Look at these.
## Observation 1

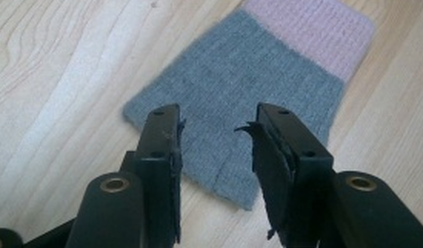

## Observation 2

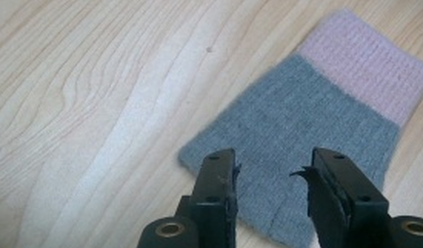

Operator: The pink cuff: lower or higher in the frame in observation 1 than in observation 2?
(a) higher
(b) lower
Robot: a
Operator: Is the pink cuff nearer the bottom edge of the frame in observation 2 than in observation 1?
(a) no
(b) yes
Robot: b
